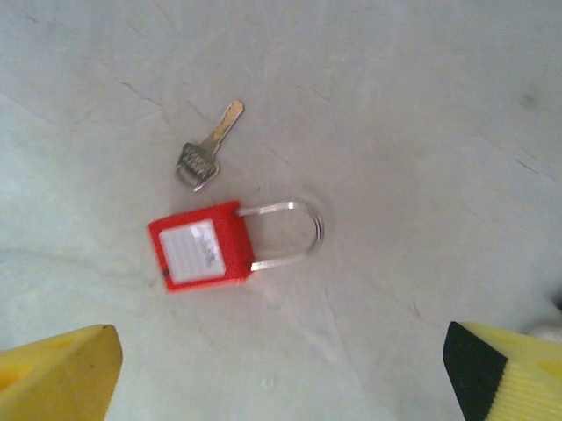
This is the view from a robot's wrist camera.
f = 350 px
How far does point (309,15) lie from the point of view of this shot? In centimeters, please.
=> 15.3 cm
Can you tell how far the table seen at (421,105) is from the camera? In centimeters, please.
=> 14.7 cm
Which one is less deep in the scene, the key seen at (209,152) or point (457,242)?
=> point (457,242)
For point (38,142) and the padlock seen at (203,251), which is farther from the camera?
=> point (38,142)
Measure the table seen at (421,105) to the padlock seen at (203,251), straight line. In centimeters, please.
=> 11.9 cm
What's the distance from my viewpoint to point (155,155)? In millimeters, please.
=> 187 mm
